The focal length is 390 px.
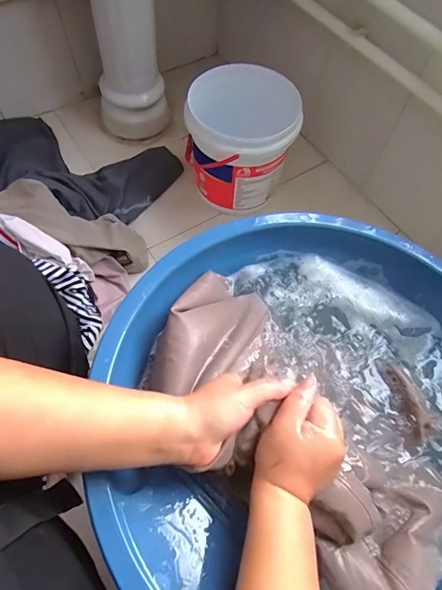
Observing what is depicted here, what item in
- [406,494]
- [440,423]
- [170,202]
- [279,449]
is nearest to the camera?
[279,449]

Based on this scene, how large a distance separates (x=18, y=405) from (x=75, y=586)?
14.9 cm

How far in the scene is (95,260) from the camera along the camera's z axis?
874 millimetres

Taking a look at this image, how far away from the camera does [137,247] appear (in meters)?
0.869

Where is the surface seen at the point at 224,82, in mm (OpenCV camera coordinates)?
(7, -480, 876)

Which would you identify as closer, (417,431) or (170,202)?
(417,431)

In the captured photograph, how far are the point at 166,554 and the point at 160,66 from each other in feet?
4.293

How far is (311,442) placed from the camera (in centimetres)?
32.9

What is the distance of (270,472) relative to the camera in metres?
0.328

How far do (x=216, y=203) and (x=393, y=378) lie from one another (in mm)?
657

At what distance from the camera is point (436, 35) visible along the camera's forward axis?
72.4cm

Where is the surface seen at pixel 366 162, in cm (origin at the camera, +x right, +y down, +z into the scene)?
(38.8, -35.3, 103.6)

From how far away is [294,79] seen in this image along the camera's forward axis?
3.472 feet

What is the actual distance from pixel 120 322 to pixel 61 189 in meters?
0.708

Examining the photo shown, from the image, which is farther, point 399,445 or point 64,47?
point 64,47

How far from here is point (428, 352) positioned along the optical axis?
1.630ft

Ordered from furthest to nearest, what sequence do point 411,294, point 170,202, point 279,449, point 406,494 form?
point 170,202
point 411,294
point 406,494
point 279,449

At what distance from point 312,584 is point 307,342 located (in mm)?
263

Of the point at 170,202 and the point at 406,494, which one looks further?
the point at 170,202

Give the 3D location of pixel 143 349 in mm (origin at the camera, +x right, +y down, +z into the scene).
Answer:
(-92, 64, 457)

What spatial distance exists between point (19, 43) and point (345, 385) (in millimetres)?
1142

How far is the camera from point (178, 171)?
109.4cm

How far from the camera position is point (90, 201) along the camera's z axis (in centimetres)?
100.5
